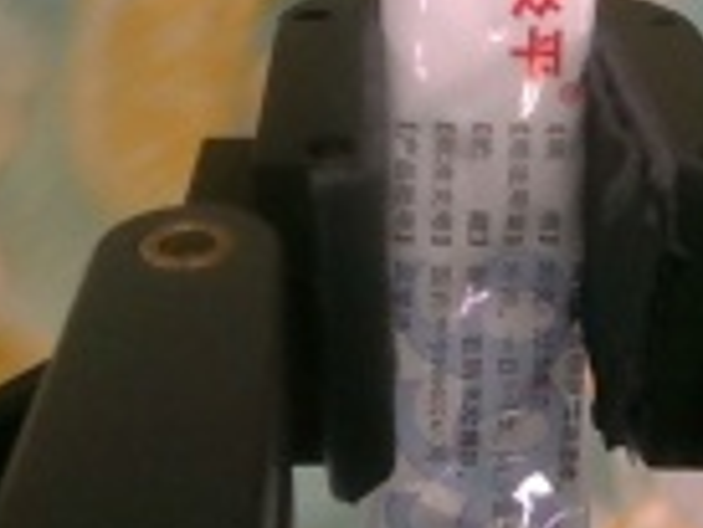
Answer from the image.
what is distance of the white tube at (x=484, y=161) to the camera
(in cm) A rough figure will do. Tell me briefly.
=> Roughly 9cm.
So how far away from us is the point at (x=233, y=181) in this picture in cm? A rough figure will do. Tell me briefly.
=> Estimated at 9cm.
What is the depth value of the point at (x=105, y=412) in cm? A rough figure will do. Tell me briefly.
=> I'd say 6cm.
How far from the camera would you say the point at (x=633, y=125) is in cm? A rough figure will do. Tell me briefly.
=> The depth is 8cm.
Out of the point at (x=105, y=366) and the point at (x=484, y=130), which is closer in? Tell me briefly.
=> The point at (x=105, y=366), it seems.
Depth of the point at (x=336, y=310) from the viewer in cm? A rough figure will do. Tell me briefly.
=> 8cm or so.
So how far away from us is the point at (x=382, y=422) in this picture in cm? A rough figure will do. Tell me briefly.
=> Around 9cm.
